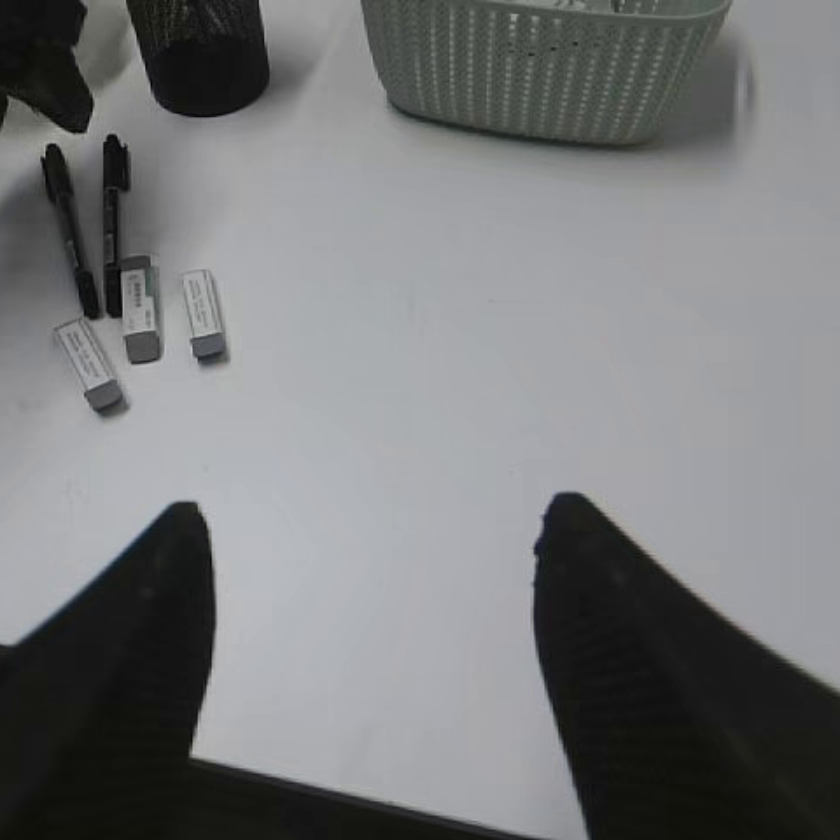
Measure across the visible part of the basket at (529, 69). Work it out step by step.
Actual size ≈ 17.1 cm
Edge pixels: (378, 72), (690, 72)
Apparent size = 690 - 378 = 312 px
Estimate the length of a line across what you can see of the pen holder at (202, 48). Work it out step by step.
Actual size ≈ 7.2 cm
Edge pixels: (144, 58), (266, 58)
Apparent size = 266 - 144 = 122 px
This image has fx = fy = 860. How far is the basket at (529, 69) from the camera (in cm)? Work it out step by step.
Distance from the camera = focal length · actual size / apparent size = 860 · 17.1 / 312 = 47.1 cm
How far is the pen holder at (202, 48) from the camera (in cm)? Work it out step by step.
Distance from the camera = focal length · actual size / apparent size = 860 · 7.2 / 122 = 50.8 cm
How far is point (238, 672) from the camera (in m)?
0.33
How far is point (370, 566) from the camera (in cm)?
35.6
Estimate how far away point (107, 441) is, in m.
0.39
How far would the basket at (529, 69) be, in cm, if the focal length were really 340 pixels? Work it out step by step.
Distance from the camera = focal length · actual size / apparent size = 340 · 17.1 / 312 = 18.6 cm
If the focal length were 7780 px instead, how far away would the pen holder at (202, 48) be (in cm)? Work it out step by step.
Distance from the camera = focal length · actual size / apparent size = 7780 · 7.2 / 122 = 459.1 cm
